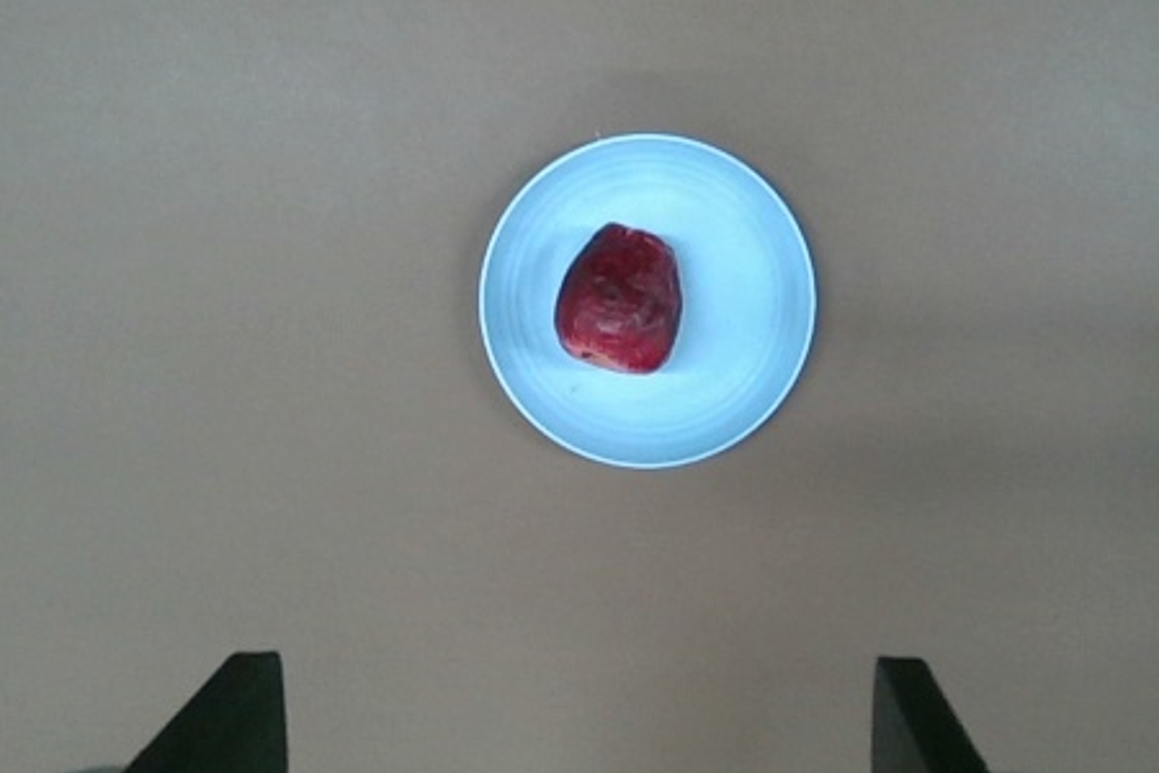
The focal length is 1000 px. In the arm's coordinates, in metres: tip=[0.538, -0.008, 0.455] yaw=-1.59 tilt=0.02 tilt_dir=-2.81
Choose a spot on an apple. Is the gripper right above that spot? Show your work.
Apple: at (621, 297)
Where the gripper would land: (618, 373)
Gap right in the picture ≈ 0.003 m
Gap up in the picture ≈ 0.044 m
Picture right, in the arm's axes = (cos(yaw), sin(yaw)) = (cos(-1.59), sin(-1.59)) = (-0.019, -1.000)
Picture up, in the arm's axes = (-sin(yaw), cos(yaw)) = (1.000, -0.019)
Move = gap right × picture right + gap up × picture up = 0.003 × (-0.019, -1.000) + 0.044 × (1.000, -0.019) = (0.044, -0.004) m
Target = tip + move = (0.538, -0.008) + (0.044, -0.004) = (0.582, -0.012) m
Length of the move = √(0.044² + (-0.004)²) = 0.044 m
Lined up (within 0.02 m)? 0.044 ≥ 0.02, so no
